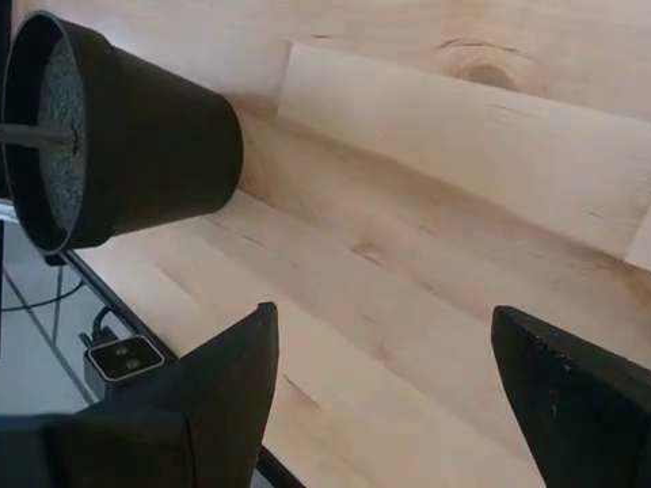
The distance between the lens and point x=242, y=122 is 11.1 in.
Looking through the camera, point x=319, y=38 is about 9.2 in away.
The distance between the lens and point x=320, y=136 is 9.4 in.
